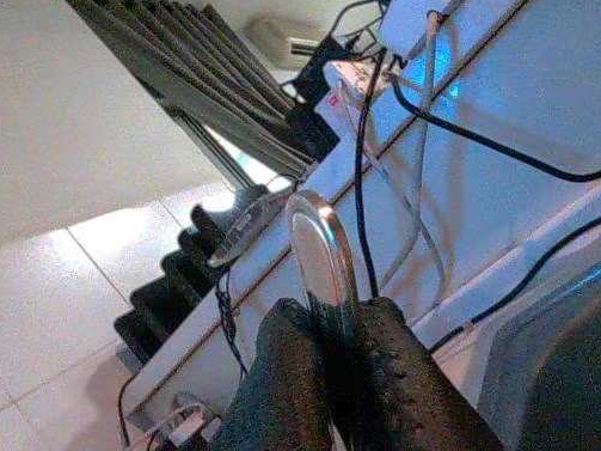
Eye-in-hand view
Input: From the camera, how far is the spot at pixel (580, 201), in inches? Just the number.
Output: 16.9
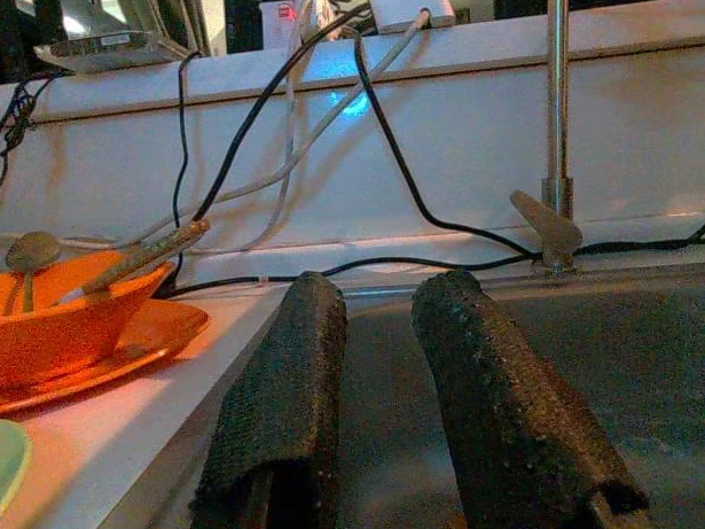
Input: From the camera, how far is the spot at pixel (163, 383), in inches? Just the number.
Output: 11.3
